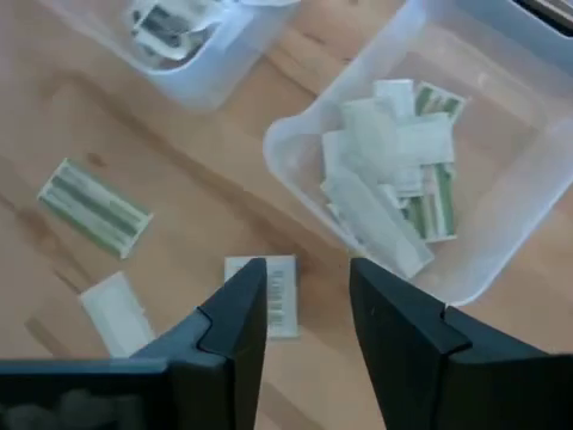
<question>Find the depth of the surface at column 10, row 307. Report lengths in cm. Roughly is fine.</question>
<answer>29 centimetres</answer>
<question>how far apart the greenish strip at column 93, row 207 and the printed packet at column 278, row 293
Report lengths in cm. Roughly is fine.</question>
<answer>16 centimetres</answer>
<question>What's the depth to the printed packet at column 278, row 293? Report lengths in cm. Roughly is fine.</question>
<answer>27 centimetres</answer>
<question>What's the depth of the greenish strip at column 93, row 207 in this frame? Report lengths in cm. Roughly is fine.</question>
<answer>29 centimetres</answer>
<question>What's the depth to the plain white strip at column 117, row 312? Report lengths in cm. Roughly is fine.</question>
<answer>28 centimetres</answer>
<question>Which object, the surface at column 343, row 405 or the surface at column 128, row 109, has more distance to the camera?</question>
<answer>the surface at column 128, row 109</answer>
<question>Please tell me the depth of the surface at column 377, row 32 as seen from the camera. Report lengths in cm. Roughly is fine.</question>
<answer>31 centimetres</answer>
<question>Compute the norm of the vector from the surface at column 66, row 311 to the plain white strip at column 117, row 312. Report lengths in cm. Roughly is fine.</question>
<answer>4 centimetres</answer>
